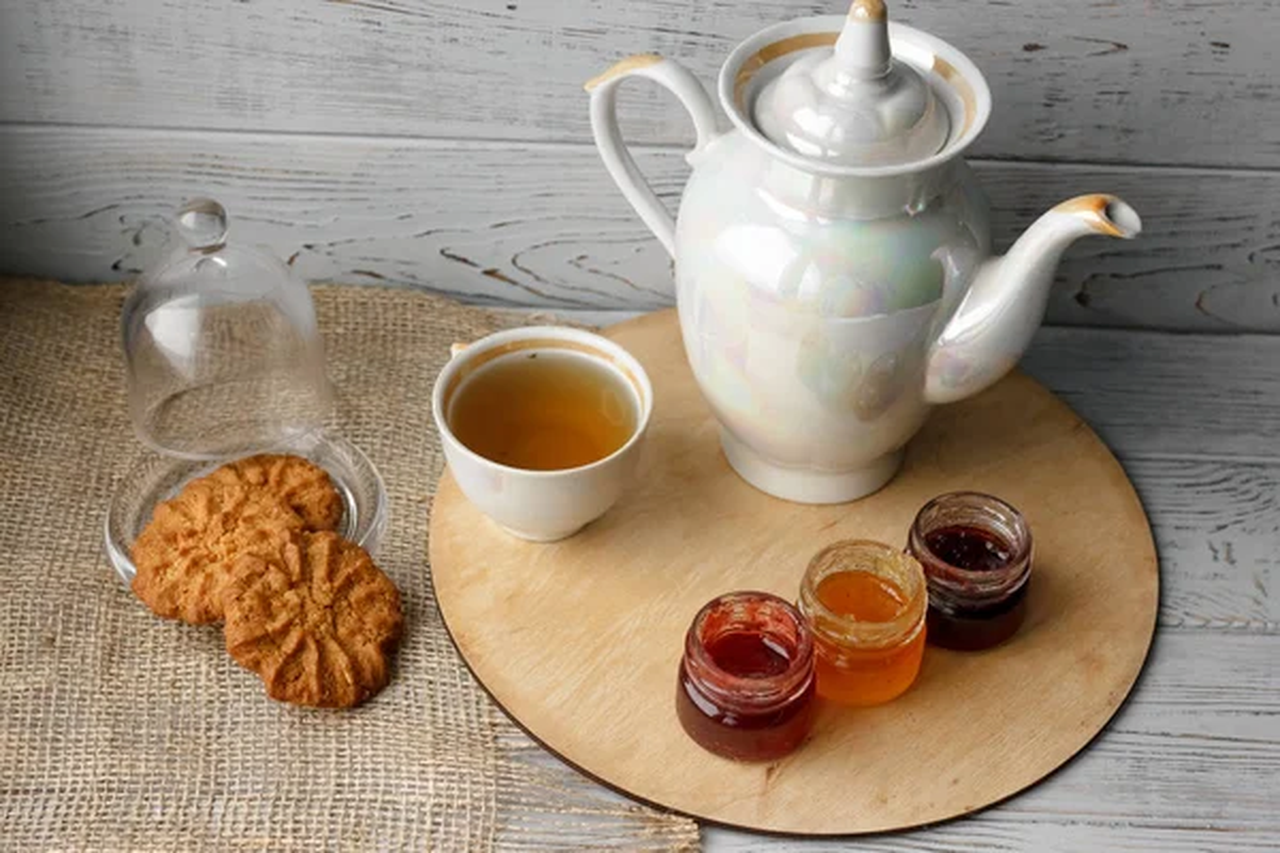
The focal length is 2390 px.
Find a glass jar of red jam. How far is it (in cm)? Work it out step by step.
Position in the image: (747, 679)
Endpoints: (745, 760), (747, 593)
Size in pixels = √((747 − 745)² + (760 − 593)²) = 167 px
Actual size ≈ 6.1 cm
Depth = focal length × actual size ÷ size in pixels = 2390 × 6.1 ÷ 167 = 87.3 cm
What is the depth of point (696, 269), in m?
0.919
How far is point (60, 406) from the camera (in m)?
1.031
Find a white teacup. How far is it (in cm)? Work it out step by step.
Position in the image: (540, 489)
Endpoints: (530, 327), (551, 540)
Size in pixels = √((551 − 530)² + (540 − 327)²) = 214 px
Actual size ≈ 8.4 cm
Depth = focal length × actual size ÷ size in pixels = 2390 × 8.4 ÷ 214 = 93.8 cm
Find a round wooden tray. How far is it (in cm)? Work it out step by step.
Position in the image: (739, 536)
Endpoints: (444, 619), (1155, 606)
Size in pixels = √((1155 − 444)² + (619 − 606)²) = 711 px
Actual size ≈ 27.9 cm
Depth = focal length × actual size ÷ size in pixels = 2390 × 27.9 ÷ 711 = 93.8 cm
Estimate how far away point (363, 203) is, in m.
1.079
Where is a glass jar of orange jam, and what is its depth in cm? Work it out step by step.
Position in the image: (865, 621)
Endpoints: (860, 542), (869, 704)
Size in pixels = √((869 − 860)² + (704 − 542)²) = 162 px
Actual size ≈ 6.1 cm
Depth = focal length × actual size ÷ size in pixels = 2390 × 6.1 ÷ 162 = 90.0 cm
